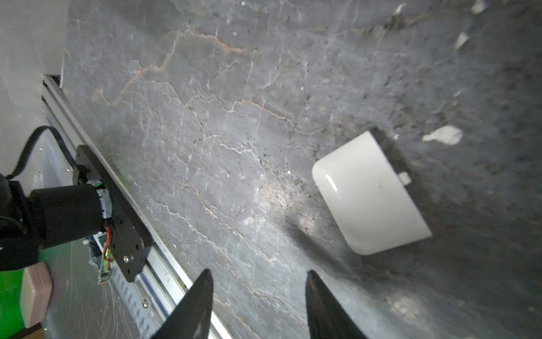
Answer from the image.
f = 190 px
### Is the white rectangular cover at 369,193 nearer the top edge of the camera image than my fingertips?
yes

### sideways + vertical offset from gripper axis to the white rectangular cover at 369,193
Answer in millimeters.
right by 55, then up by 36

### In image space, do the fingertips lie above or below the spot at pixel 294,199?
below

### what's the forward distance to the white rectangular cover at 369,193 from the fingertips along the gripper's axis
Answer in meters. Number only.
0.016

